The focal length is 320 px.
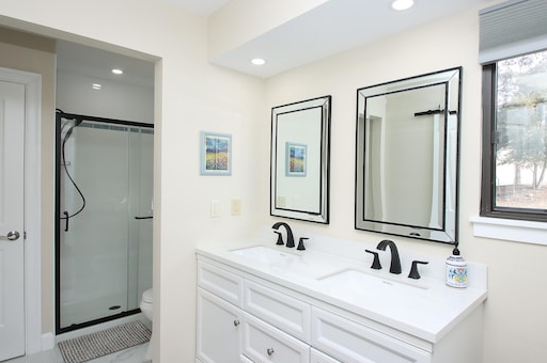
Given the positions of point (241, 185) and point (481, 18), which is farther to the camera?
point (241, 185)

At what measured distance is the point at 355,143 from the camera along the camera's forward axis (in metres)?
2.00

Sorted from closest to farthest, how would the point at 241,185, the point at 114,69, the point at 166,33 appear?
the point at 166,33
the point at 241,185
the point at 114,69

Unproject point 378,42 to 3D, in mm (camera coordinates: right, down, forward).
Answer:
(635, -841, 1857)

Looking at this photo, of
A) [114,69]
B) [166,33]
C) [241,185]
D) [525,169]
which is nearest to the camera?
[525,169]

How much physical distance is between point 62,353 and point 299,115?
8.70 ft

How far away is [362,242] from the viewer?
1958mm

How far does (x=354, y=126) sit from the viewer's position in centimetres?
202

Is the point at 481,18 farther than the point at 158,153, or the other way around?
the point at 158,153

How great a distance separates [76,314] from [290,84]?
9.46ft

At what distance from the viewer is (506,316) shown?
1.38 m

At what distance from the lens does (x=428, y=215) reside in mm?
1632

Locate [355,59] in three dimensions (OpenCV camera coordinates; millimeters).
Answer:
(527, -787, 1990)

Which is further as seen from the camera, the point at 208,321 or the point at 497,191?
the point at 208,321

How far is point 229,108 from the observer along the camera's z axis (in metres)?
2.45

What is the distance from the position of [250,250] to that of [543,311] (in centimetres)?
169

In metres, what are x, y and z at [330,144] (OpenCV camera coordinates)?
(0.40, -0.26, 2.15)

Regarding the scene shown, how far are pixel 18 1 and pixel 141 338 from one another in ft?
8.49

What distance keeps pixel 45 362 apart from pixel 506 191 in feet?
10.8

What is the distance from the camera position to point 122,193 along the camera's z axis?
11.3ft

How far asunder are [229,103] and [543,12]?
1896mm

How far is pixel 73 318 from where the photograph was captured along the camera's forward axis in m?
3.07

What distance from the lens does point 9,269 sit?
2531 mm
